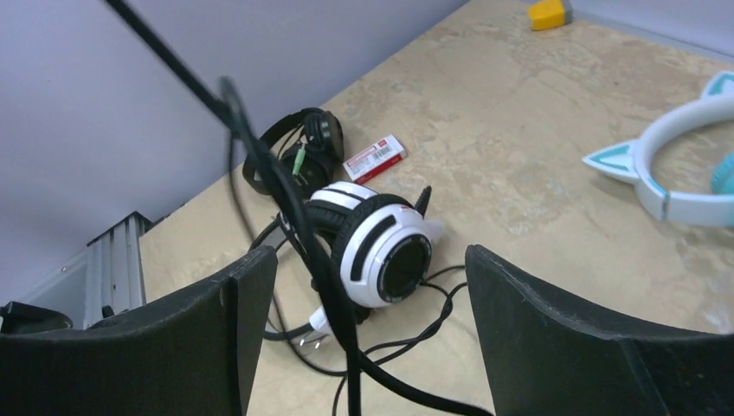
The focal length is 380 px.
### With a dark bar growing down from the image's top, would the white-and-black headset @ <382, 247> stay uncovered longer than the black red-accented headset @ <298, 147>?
Yes

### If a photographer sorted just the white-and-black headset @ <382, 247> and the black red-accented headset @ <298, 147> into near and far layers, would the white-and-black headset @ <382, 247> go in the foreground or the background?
The foreground

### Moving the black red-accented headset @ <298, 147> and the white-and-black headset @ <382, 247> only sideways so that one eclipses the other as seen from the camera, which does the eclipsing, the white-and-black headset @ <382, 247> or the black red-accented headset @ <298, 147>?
The white-and-black headset

